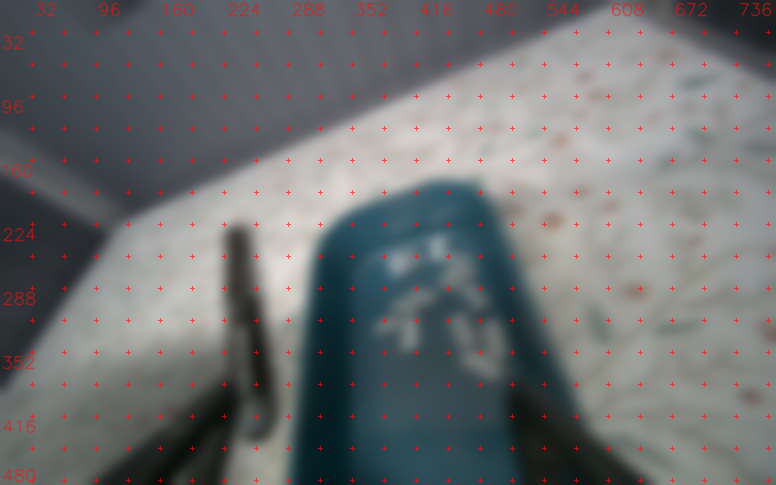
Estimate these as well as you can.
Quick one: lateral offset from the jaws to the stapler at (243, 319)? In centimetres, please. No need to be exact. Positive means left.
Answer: 14
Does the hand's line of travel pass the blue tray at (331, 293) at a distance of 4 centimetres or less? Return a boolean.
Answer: false
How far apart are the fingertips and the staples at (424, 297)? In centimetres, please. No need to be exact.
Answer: 17
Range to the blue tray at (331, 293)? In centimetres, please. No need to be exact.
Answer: 26
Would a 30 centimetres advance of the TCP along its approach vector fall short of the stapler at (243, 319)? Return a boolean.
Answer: false
